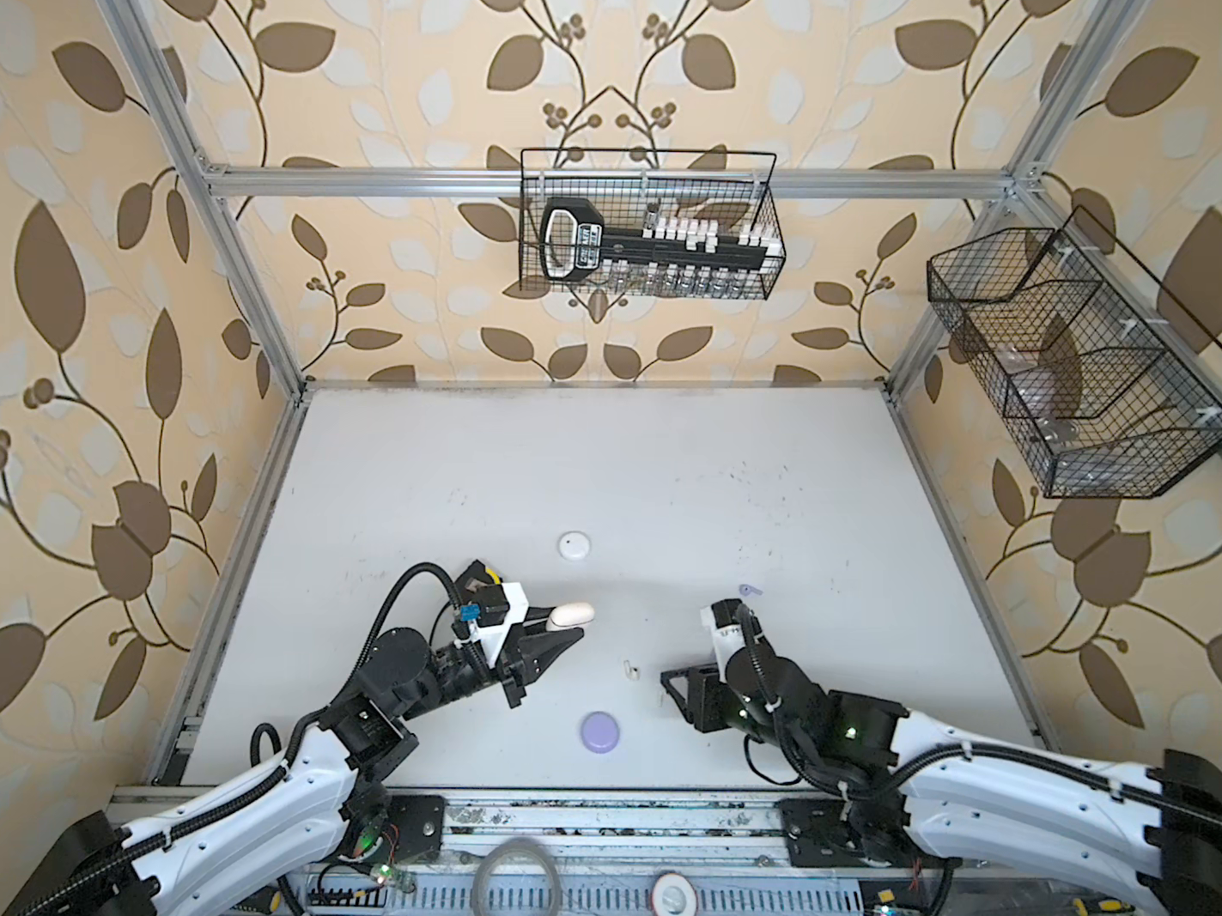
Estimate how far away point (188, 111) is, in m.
0.88
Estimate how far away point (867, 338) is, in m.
1.18
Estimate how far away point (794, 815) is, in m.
0.76
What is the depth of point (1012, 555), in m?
0.96
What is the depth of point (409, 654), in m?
0.59
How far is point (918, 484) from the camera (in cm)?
108.0
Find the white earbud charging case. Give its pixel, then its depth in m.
(574, 545), 0.984 m
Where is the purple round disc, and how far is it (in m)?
(599, 732), 0.817 m
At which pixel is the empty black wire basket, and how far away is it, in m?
(1057, 312), 0.824 m
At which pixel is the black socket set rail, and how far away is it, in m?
(575, 245), 0.857 m
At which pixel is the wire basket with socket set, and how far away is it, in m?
(594, 224), 0.826 m
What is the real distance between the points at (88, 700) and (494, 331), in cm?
79.2
